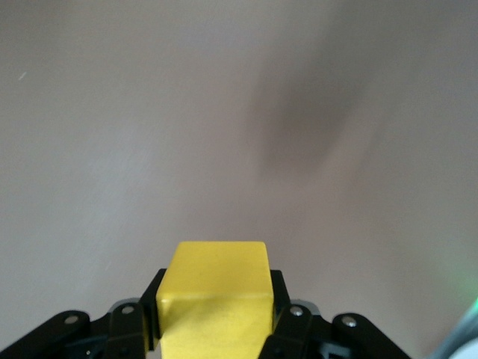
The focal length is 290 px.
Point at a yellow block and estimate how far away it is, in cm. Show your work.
Location: (214, 297)
Opposite edges: (156, 300), (272, 300)
Apparent size = 272 - 156 = 116 px
Physical size ~ 5.1 cm
Depth = focal length * physical size / apparent size = 290 * 5.1 / 116 = 12.8 cm
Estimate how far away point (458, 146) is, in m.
0.301
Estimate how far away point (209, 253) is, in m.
0.157
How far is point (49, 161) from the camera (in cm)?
28.5
